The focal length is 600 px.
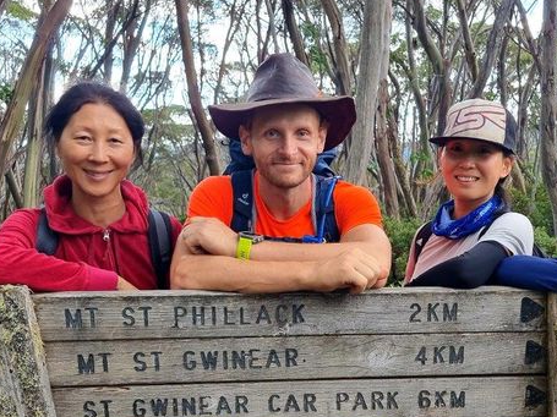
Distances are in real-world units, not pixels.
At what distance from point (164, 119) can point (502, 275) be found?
81.1 ft

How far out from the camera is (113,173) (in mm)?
1874

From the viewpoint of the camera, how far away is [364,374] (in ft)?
5.08

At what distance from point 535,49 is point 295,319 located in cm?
939

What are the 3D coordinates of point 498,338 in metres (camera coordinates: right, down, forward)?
(0.58, 0.34, 1.52)

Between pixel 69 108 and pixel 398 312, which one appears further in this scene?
pixel 69 108

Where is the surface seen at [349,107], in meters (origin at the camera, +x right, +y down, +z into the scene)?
(0.23, -0.32, 1.92)

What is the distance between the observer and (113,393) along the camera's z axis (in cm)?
158

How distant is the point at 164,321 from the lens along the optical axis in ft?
5.11

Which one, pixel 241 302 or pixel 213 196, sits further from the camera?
pixel 213 196

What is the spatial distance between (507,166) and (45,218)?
4.74 ft

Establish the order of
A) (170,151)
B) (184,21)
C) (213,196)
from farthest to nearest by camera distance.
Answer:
(170,151) > (184,21) > (213,196)

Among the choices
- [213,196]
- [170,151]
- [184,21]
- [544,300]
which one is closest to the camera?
[544,300]

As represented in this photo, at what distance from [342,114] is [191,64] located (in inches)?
233

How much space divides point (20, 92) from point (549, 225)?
7254mm

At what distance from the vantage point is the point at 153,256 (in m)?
1.91

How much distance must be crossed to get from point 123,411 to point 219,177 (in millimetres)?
731

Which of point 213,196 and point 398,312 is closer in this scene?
point 398,312

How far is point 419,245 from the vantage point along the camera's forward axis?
2.15 meters

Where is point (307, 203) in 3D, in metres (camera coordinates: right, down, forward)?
(0.10, -0.01, 1.91)

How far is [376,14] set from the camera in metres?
4.34

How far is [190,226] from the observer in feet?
5.59

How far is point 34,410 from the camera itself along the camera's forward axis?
5.15 feet
